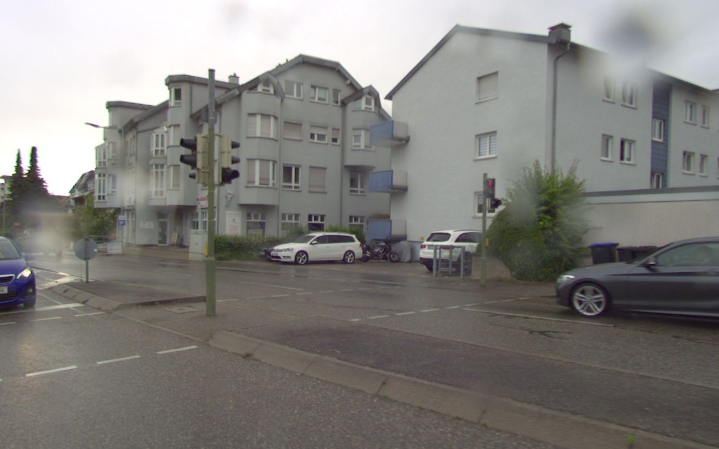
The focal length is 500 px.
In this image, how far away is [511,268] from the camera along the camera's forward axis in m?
15.2

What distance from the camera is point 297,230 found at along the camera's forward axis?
28852 millimetres

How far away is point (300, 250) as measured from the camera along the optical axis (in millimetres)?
22839

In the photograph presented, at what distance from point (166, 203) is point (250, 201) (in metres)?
8.59

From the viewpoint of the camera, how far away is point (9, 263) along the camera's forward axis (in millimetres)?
9506

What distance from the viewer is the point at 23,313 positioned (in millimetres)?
9288

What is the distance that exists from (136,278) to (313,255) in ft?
27.7

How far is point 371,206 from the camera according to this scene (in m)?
37.4

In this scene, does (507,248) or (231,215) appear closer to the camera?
(507,248)

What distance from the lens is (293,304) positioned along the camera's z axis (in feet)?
34.3

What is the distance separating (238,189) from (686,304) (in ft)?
88.6

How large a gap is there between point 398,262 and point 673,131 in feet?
50.7

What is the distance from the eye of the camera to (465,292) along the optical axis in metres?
13.5

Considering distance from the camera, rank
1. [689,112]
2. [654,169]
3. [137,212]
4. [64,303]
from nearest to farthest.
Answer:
[64,303] < [654,169] < [689,112] < [137,212]

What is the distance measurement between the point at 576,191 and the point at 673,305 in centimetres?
819

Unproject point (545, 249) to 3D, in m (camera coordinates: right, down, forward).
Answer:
(5.65, 0.74, 15.57)

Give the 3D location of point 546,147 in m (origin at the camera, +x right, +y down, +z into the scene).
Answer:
(7.55, -3.05, 20.75)

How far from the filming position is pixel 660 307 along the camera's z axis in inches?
327

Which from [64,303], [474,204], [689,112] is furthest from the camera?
[689,112]

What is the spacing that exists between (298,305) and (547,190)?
31.7ft

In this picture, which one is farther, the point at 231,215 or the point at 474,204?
the point at 231,215

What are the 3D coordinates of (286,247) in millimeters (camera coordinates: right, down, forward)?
(-3400, 1041, 23026)
